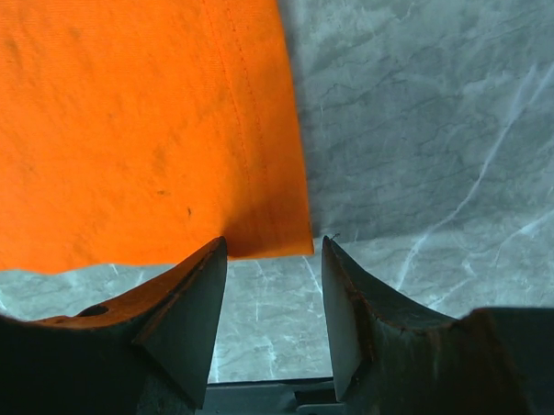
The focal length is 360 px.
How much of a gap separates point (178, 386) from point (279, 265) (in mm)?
87

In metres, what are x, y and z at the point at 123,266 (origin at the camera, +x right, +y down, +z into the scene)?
(-0.076, 0.030, 0.181)

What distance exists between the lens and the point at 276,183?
13.7 centimetres

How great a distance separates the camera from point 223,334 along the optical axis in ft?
0.699

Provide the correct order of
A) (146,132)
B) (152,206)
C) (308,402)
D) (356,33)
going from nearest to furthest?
1. (356,33)
2. (146,132)
3. (152,206)
4. (308,402)

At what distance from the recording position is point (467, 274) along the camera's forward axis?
16.0 cm

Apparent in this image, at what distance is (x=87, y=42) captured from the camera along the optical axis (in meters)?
0.112

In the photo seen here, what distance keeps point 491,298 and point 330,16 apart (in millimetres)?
148

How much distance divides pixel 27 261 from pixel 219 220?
110 millimetres

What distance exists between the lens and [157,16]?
0.343 feet

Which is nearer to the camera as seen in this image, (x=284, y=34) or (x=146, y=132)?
(x=284, y=34)

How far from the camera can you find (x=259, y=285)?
180mm

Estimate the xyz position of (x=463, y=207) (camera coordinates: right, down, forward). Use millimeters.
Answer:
(72, 0, 136)

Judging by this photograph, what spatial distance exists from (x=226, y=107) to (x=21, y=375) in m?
0.095

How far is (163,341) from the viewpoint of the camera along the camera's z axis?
0.077 m

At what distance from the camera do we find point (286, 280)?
0.576 ft

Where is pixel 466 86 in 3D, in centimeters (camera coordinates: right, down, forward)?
(5.8, -3.7, 10.8)

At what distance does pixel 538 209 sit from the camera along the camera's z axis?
133 mm

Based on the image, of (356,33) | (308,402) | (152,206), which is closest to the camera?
(356,33)

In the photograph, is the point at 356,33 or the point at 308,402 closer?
the point at 356,33

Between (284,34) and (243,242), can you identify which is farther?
(243,242)

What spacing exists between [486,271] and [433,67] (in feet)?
0.324

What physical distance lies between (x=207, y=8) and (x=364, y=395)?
0.106 m
